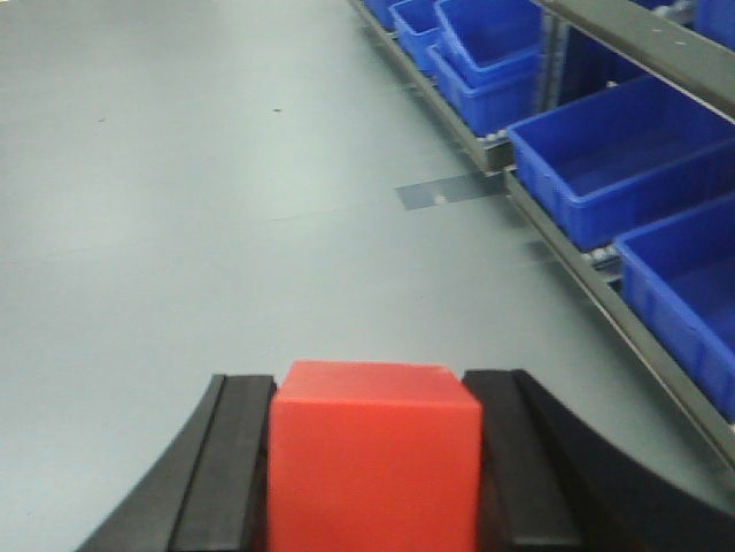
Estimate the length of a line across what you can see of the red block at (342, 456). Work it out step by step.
Actual size ≈ 3.1 cm
Endpoints: (269, 456), (479, 456)
Size in the image = 479 - 269 = 210 px
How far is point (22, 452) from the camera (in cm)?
133.9
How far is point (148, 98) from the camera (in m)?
2.618
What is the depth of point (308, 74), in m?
2.643
